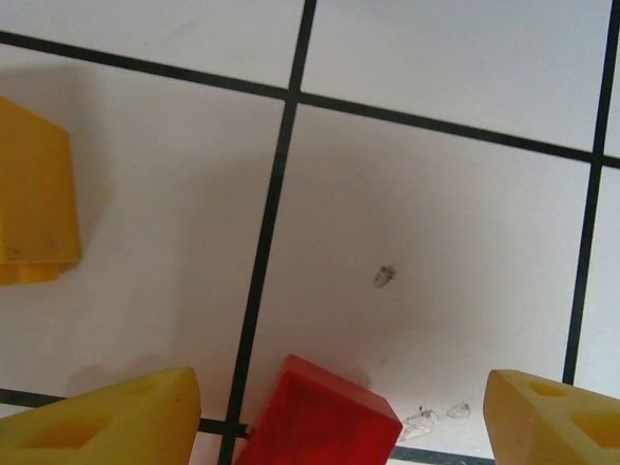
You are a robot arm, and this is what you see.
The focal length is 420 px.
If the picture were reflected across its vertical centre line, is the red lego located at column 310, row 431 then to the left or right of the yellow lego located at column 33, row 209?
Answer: left
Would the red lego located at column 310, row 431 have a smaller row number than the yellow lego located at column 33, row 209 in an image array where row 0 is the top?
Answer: no
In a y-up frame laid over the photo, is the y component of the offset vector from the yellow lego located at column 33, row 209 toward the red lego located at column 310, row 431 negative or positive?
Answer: negative
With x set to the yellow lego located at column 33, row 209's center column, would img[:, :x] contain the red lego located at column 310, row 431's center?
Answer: no
